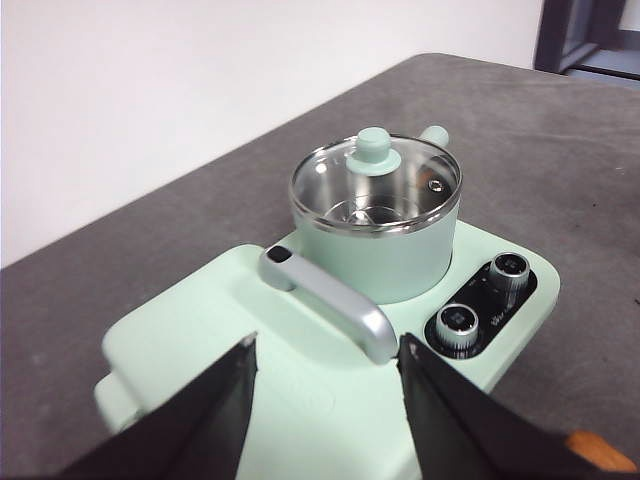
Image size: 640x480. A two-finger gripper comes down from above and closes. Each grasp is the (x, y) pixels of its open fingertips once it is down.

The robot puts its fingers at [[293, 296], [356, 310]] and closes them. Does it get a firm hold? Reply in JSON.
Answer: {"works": false, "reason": "too_narrow"}

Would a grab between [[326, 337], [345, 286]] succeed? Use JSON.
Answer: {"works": true}

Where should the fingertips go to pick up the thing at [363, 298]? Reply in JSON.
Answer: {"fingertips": [[292, 326], [353, 279]]}

